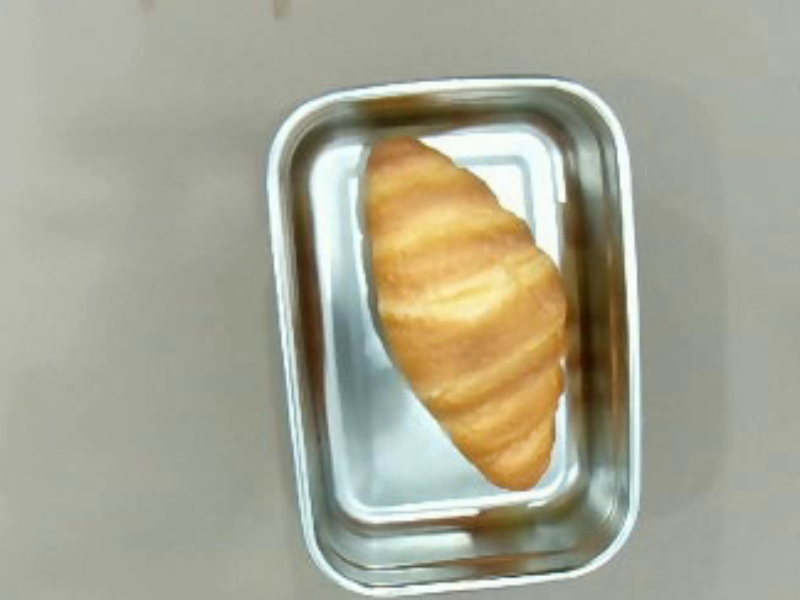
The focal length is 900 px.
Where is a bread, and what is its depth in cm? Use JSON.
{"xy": [472, 307], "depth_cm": 31.4}
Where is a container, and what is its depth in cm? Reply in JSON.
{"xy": [401, 517], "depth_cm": 38.5}
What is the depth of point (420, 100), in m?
0.31
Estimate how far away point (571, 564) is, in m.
0.34
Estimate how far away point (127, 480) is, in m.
0.39
